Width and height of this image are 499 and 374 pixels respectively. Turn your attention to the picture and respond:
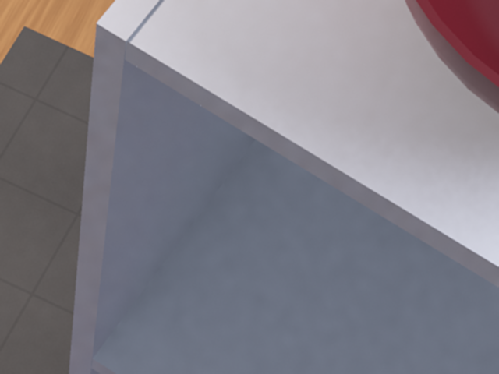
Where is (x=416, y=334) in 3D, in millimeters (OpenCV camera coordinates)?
(71, 63, 763)

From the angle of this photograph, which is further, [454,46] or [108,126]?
[108,126]

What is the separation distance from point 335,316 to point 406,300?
3.2cm

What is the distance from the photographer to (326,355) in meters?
0.75

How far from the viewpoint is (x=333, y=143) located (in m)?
0.52

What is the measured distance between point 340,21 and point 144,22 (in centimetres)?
5.8

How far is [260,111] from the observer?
51.9 cm

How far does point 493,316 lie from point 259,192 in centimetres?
11.4

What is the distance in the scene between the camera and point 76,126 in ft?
3.55

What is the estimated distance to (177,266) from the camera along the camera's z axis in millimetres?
764

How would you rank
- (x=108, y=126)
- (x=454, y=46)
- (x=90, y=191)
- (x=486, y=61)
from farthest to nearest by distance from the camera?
(x=90, y=191)
(x=108, y=126)
(x=486, y=61)
(x=454, y=46)

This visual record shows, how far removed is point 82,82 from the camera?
1.10m

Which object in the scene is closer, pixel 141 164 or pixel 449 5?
pixel 449 5

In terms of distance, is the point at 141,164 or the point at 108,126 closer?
the point at 108,126

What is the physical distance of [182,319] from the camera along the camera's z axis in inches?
29.66

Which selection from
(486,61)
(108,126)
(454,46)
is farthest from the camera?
(108,126)

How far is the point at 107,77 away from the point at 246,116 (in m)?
0.05

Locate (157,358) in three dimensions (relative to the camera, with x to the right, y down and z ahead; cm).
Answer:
(-3.8, 7.1, 74.4)

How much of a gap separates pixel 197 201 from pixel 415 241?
3.91 inches

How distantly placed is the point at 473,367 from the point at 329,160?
0.27m

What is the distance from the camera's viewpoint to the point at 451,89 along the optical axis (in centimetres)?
53.0

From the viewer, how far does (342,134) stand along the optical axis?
51.9cm

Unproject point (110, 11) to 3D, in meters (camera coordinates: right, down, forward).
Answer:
(-0.041, -0.052, 0.528)
